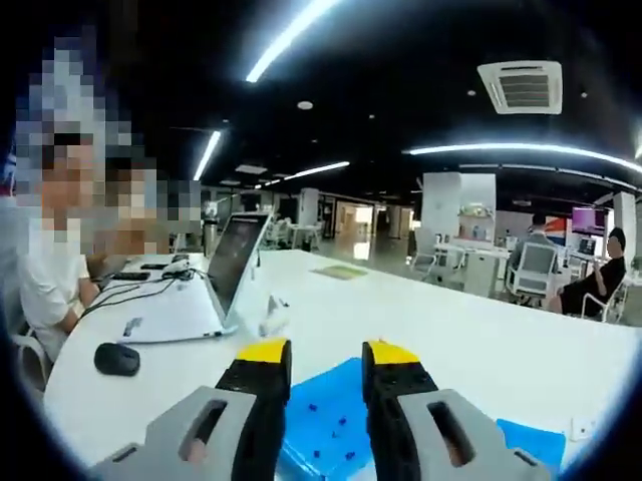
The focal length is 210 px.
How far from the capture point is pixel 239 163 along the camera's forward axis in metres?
4.411

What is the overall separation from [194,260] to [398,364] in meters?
1.134

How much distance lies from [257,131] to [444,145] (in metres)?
3.348

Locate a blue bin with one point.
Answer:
(323, 426)

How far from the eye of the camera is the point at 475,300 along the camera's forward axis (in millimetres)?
601

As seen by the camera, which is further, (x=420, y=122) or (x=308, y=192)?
(x=308, y=192)

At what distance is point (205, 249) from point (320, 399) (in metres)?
1.094

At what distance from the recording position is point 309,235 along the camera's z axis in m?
4.611

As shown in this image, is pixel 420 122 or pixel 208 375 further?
pixel 420 122

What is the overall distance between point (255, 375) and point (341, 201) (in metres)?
4.660

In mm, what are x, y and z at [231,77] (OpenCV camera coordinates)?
(-1168, -2026, 1818)

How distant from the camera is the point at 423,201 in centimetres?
472.4

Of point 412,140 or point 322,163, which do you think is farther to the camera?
point 322,163

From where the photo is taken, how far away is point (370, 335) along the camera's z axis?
1.379 feet

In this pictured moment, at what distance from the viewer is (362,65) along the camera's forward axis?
1635 mm

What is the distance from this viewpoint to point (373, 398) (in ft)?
0.223

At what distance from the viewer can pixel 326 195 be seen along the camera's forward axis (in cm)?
463.6

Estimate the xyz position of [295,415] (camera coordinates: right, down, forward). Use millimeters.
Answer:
(-32, 182, 166)
